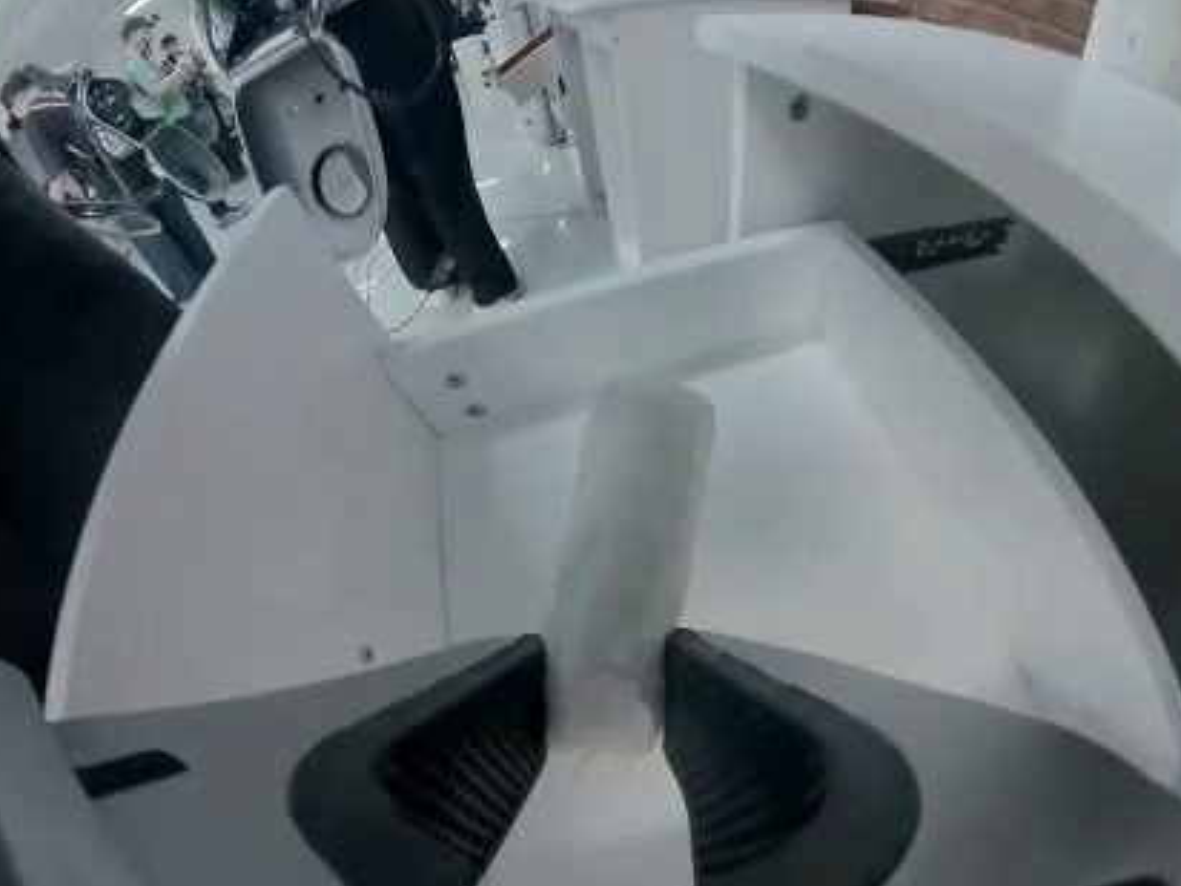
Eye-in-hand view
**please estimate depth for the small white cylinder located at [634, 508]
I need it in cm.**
9.8 cm

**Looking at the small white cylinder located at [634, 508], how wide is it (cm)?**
3.1 cm

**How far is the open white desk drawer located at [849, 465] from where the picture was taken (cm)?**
23.2 cm

